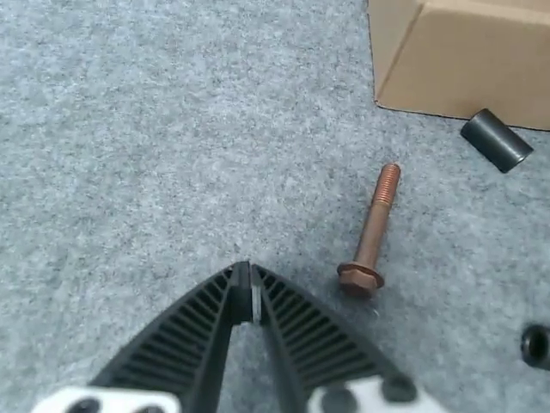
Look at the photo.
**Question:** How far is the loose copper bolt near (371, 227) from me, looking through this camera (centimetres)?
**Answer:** 18.3 cm.

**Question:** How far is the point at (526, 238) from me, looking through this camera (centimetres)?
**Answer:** 20.0 cm.

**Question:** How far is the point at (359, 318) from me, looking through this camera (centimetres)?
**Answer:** 17.3 cm.

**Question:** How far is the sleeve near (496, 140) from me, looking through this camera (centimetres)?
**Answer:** 21.0 cm.

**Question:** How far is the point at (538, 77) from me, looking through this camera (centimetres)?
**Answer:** 20.0 cm.

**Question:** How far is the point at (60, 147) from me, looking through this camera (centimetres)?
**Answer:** 19.5 cm.

